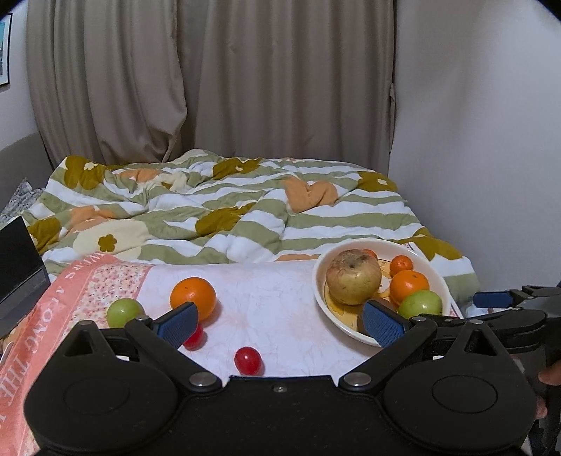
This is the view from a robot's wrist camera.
Q: Which is the more distant of the point at (70,278) and the point at (146,118)? Use a full sentence.
A: Seen from the camera, of the point at (70,278) and the point at (146,118) the further one is the point at (146,118).
Q: Could you work out the distance between the point at (463,197) and the bowl at (321,291)? Use a full sentence.
A: Between the point at (463,197) and the bowl at (321,291), the distance is 31.1 inches.
Q: Which is nearer to us in this shot, the point at (383,112) or the bowl at (321,291)? Use a full sentence.
A: Of the two, the point at (383,112) and the bowl at (321,291), the one nearest the camera is the bowl at (321,291).
